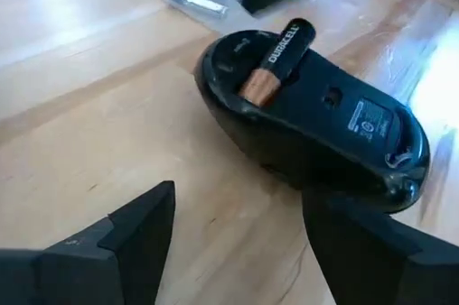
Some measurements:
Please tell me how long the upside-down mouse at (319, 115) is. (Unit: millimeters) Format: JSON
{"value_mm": 105}

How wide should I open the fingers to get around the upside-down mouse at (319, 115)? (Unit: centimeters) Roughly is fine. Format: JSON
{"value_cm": 6}

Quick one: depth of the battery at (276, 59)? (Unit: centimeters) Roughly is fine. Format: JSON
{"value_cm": 13}

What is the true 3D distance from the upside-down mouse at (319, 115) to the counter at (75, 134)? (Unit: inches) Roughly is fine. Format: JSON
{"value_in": 4}

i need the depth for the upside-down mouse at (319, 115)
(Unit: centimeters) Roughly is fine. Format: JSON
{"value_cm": 12}

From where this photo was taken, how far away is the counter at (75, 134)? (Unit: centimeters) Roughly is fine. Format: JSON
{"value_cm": 14}

